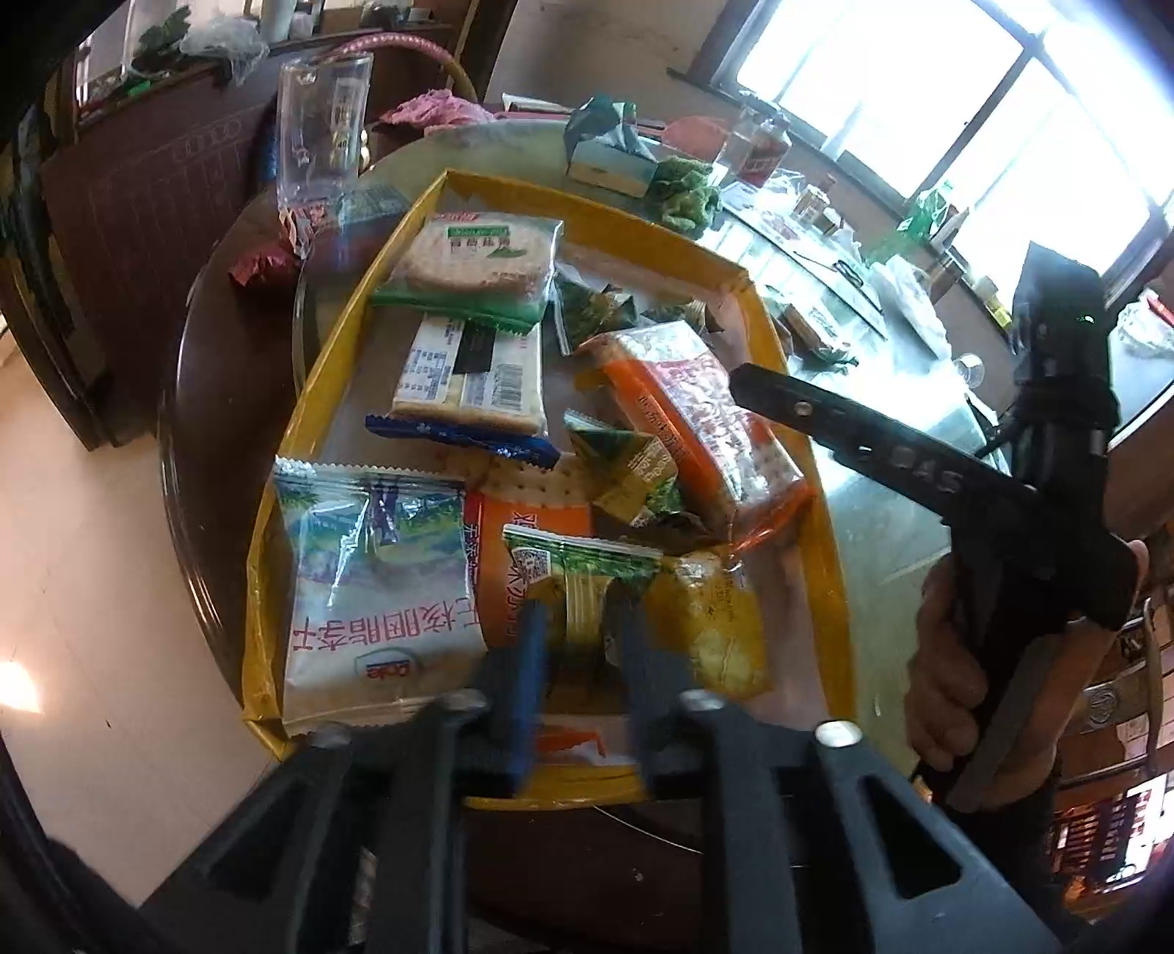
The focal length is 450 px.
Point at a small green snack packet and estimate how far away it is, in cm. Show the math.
Location: (633, 468)
Edges: (591, 473), (664, 446)
Size in the image = √((664 - 591)² + (473 - 446)²) = 78 px
Real size ≈ 3.0 cm
Depth = focal length · real size / size in the image = 450 · 3.0 / 78 = 17.3 cm
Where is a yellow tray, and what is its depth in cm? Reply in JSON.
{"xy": [596, 227], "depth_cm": 26.8}
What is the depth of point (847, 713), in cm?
15.3
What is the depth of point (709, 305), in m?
0.309
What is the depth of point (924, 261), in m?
0.655
